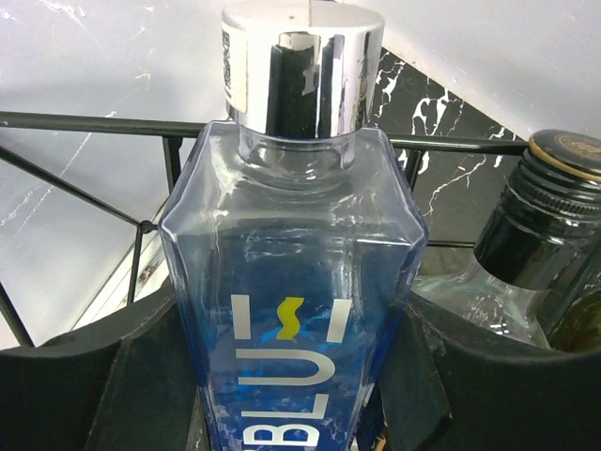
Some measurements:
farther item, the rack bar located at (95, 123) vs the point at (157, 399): the rack bar located at (95, 123)
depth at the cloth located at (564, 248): not found
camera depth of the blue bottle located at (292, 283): 8.5 cm
